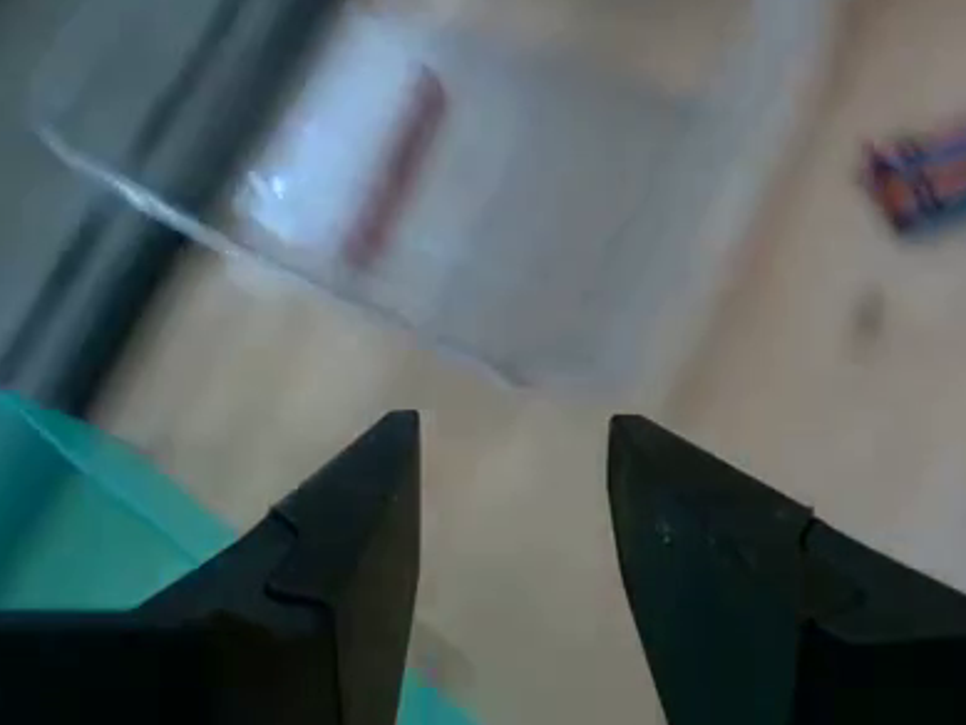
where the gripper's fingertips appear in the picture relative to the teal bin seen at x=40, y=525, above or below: above
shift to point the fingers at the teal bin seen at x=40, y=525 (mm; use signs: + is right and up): (-190, -157)
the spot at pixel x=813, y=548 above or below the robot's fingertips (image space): below
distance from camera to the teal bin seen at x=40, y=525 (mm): 356
